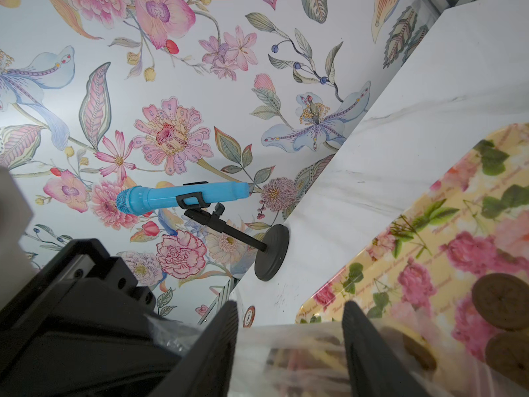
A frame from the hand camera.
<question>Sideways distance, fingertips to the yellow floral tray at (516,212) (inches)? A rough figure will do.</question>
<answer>right: 6</answer>
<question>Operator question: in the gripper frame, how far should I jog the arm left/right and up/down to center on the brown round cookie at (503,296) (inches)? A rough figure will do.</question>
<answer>right: 5, down: 1</answer>
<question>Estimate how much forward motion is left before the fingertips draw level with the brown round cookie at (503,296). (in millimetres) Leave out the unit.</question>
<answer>31</answer>
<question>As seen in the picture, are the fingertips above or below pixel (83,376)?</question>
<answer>above</answer>
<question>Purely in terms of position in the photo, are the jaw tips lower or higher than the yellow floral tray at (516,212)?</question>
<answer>lower</answer>
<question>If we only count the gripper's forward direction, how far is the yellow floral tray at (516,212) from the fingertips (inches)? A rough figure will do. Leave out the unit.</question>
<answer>3</answer>
